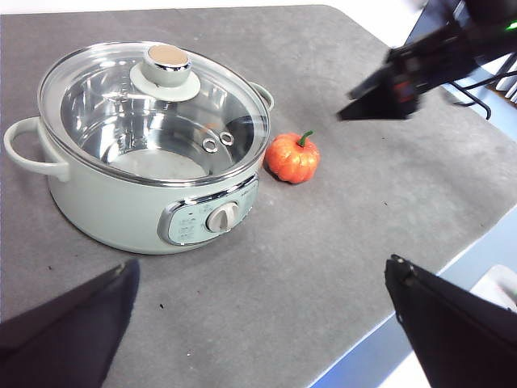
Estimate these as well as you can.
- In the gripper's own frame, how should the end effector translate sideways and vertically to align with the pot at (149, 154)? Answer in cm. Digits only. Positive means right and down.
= -16.1, 5.7
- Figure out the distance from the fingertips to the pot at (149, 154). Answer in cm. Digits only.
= 42.5
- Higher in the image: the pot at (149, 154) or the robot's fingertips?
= the pot at (149, 154)
